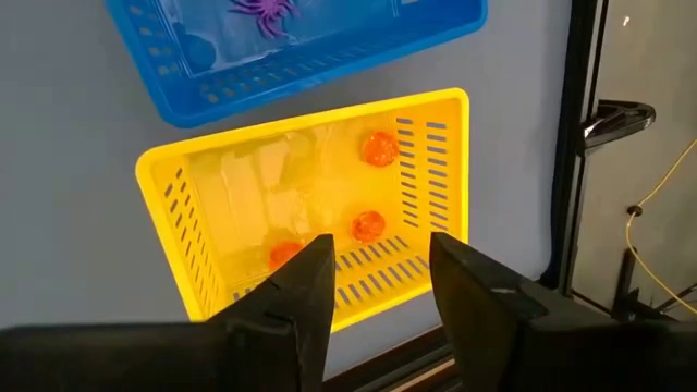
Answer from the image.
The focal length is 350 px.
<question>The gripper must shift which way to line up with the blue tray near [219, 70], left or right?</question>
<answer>Left.</answer>
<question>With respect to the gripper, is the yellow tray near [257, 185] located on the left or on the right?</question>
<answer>Going by the photo, left.</answer>
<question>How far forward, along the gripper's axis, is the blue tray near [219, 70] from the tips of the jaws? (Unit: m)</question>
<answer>0.090 m along the approach axis.</answer>
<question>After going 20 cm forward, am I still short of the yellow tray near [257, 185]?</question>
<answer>no</answer>
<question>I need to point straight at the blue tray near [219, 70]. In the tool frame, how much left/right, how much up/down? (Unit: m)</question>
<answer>It's 0.073 m left and 0.052 m up.</answer>
